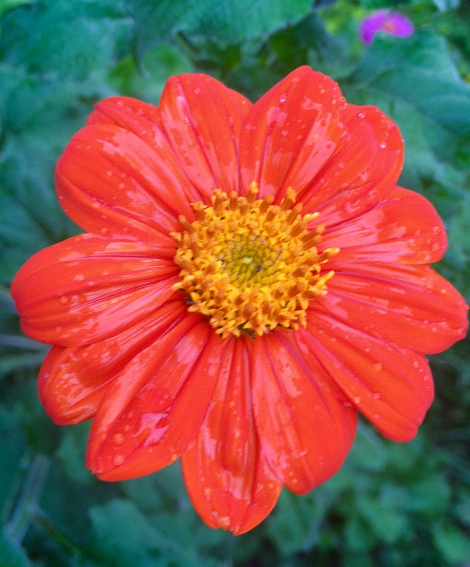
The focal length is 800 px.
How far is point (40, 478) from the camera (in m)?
0.191
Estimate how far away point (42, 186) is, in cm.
16.4
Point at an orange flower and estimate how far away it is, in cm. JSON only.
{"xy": [239, 291], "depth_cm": 13.3}
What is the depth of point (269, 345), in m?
0.129
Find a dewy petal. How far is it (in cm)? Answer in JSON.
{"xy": [231, 453], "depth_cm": 12.1}
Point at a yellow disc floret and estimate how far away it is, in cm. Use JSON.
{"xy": [250, 262], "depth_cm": 13.6}
